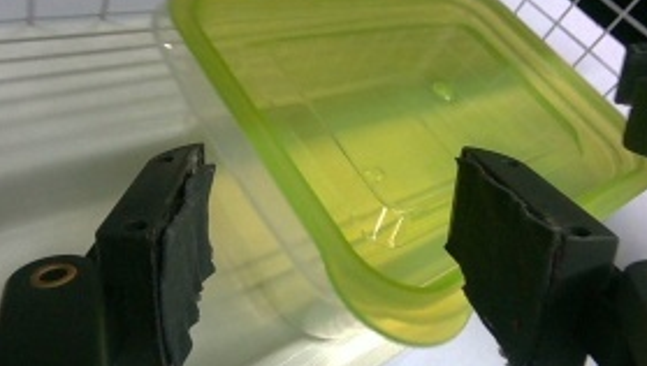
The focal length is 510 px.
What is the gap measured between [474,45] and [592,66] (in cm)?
22.1

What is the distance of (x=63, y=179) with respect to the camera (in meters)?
0.137

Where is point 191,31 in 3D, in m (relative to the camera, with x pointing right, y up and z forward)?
(-0.035, 0.040, 0.129)

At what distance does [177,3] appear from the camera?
0.451 ft

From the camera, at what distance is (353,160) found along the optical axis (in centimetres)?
18.9

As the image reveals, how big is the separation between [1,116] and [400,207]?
0.435ft

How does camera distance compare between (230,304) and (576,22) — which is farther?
(576,22)

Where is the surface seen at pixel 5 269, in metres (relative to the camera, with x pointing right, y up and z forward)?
(-0.077, -0.021, 0.117)

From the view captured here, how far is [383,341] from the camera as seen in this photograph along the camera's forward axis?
152 mm

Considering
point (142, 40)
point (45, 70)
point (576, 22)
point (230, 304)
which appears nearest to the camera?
point (230, 304)

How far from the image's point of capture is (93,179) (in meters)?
0.142

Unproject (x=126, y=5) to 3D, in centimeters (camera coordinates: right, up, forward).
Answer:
(-8.0, 7.2, 19.5)

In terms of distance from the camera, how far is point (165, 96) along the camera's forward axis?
0.173 meters

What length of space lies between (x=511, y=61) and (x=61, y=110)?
17.6 cm

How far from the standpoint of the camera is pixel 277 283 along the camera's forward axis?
0.148 metres

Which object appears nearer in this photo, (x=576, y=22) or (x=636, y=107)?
(x=636, y=107)

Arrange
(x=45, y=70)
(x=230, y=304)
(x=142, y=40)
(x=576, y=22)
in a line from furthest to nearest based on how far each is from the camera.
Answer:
(x=576, y=22) → (x=142, y=40) → (x=45, y=70) → (x=230, y=304)

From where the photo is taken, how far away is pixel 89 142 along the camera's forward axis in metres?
0.148

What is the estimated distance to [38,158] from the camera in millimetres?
138

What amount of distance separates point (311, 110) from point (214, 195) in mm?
59

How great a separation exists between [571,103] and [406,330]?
14.2 cm

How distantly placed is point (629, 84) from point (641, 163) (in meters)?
0.037

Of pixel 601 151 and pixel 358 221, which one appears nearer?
pixel 358 221
